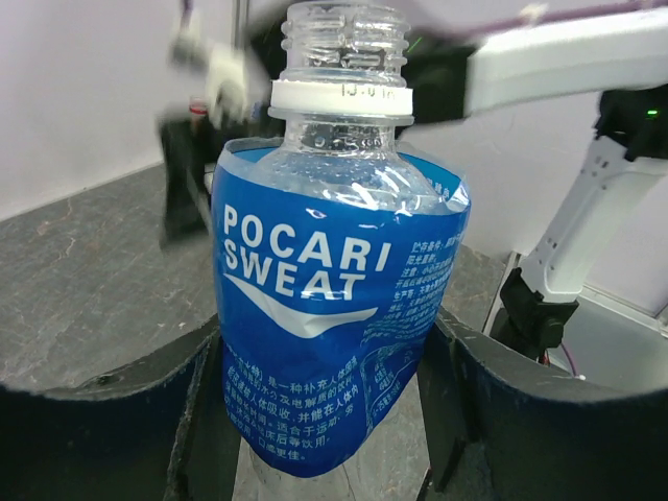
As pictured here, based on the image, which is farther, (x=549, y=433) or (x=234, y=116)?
(x=234, y=116)

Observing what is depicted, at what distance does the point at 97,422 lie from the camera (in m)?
0.049

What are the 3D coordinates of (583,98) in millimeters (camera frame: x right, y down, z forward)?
(408, -257, 677)

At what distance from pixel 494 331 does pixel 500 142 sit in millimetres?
363

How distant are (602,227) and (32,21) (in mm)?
795

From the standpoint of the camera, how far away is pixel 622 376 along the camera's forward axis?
2.076 feet

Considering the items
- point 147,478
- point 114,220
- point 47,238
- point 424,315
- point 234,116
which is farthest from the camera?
point 114,220

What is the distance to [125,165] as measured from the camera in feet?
2.672

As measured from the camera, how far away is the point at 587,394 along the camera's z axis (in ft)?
0.201

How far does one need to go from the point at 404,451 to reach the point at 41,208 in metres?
0.668

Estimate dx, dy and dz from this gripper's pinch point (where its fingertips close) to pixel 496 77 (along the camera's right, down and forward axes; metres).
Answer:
(0.120, -0.151, 0.159)

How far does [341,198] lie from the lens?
0.237ft

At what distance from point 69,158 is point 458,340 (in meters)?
0.810

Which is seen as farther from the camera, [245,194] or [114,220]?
[114,220]

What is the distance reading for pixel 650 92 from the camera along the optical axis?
0.352 meters

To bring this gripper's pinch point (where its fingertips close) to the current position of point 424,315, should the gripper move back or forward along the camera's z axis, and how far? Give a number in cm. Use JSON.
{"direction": "back", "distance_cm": 5.5}

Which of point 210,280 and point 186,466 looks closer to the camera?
point 186,466

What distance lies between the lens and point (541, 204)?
788 mm

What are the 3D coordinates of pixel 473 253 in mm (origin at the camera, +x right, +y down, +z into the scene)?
(268, 2, 823)

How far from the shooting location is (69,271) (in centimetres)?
56.9

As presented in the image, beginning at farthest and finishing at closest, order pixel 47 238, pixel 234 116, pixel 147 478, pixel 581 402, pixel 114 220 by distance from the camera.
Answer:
pixel 114 220 > pixel 47 238 > pixel 234 116 > pixel 147 478 > pixel 581 402

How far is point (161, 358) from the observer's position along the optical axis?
0.088 m

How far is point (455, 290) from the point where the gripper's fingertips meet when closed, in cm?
60.4

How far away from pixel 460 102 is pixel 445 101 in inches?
0.56

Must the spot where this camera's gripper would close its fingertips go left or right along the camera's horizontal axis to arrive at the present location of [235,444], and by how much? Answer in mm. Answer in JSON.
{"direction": "left", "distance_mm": 28}

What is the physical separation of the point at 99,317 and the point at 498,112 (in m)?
0.726

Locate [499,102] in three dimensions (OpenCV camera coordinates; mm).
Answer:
(126, -118, 322)
